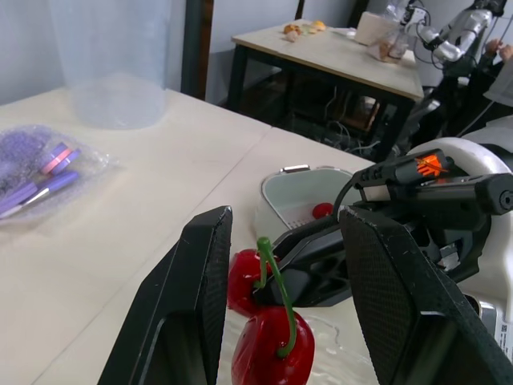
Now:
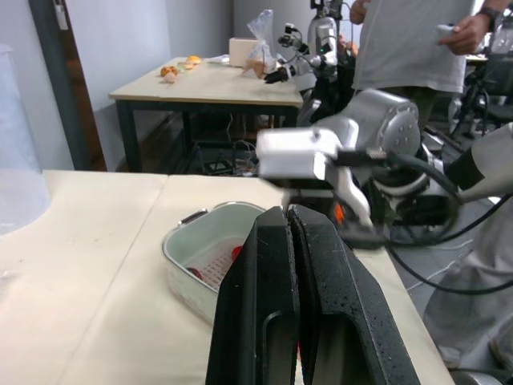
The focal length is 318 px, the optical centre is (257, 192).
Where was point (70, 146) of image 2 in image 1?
[183, 77]
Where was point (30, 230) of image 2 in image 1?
[141, 135]
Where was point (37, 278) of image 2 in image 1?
[139, 177]
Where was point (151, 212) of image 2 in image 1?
[248, 154]
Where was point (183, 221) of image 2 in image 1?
[284, 170]
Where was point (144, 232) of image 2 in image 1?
[238, 170]
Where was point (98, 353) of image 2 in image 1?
hidden
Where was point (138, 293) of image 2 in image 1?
hidden
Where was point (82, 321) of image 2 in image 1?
[169, 227]
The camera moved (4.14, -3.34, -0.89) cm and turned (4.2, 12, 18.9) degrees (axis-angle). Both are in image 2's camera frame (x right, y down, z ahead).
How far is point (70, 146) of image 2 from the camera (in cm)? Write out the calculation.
Same point in image 1: (183, 77)
Lens distortion: small
Without the rotation = (183, 77) rotated by (-4.2, -12, -18.9) degrees = (79, 137)
Disparity in x = 79 - 70 = 9 px, too small to triangulate
Depth by eye ≈ 113.9 cm
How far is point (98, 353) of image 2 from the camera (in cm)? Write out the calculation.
Same point in image 1: hidden, so can't triangulate
Depth by eye ≈ 32.7 cm
